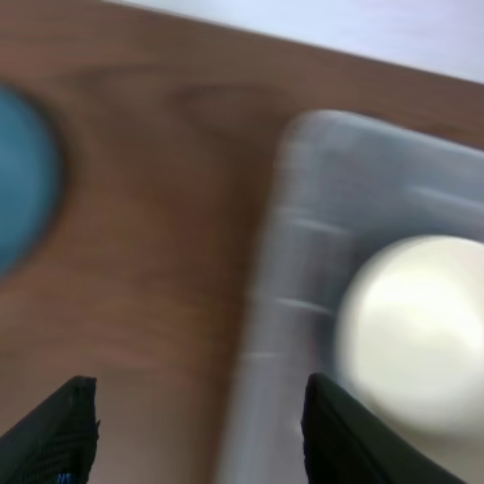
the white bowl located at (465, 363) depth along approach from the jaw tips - 183 mm.
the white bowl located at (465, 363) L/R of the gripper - Right.
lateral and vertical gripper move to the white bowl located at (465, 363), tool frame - Right 208 mm; down 154 mm.
